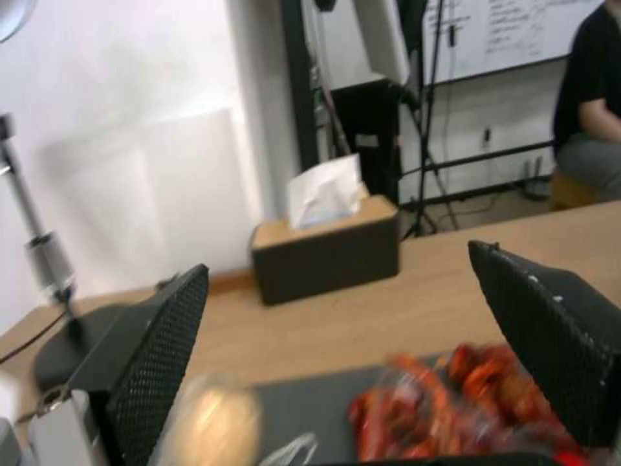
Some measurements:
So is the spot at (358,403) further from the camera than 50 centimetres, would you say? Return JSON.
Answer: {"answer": false}
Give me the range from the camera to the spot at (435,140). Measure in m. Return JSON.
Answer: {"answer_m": 2.548}
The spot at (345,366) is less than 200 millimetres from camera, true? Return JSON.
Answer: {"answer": false}
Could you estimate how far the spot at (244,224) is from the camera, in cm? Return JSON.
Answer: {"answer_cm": 55.2}
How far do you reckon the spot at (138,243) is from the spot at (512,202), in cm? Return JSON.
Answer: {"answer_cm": 273.4}
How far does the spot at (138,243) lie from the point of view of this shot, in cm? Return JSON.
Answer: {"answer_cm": 60.1}
